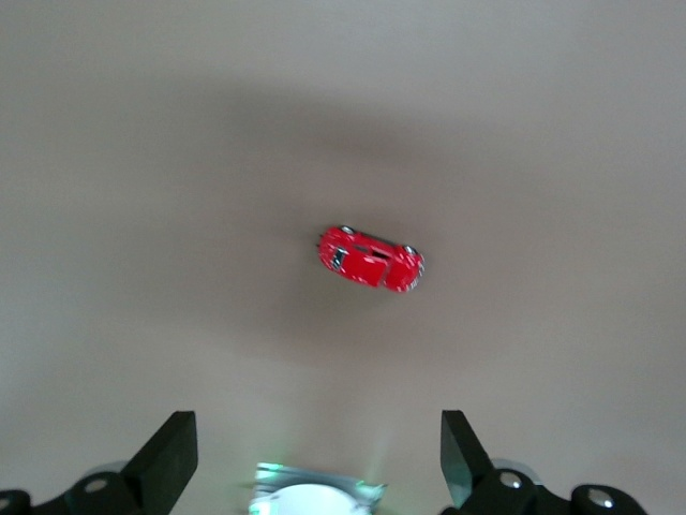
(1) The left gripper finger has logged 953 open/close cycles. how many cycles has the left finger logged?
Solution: It has logged 953 open/close cycles.
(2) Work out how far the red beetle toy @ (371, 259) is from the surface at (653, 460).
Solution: Roughly 40.7 cm
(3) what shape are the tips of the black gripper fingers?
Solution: They're angular and wedge-like with flat faces.
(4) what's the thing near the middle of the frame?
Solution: a red toy car
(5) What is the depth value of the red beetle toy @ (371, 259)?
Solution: Roughly 34.1 cm
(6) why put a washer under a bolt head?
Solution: It spreads the clamping load and protects the surface underneath.
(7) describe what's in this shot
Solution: A small red toy car sits on a plain greyish surface, with two black gripper fingers and a pale, shiny object at the bottom edge.
